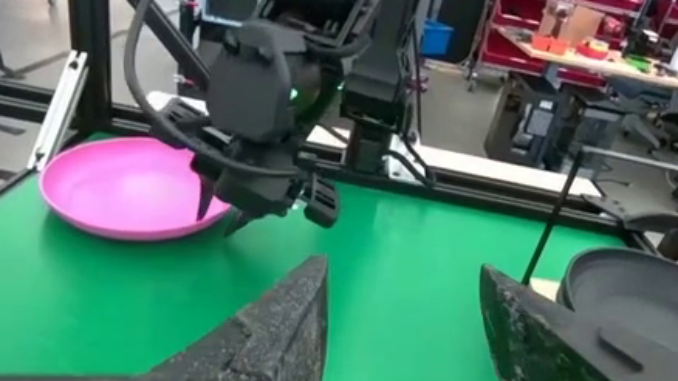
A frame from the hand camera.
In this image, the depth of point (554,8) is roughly 281 cm.
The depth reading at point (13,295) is 38 cm.
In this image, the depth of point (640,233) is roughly 64 cm.
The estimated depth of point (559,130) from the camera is 264 cm.
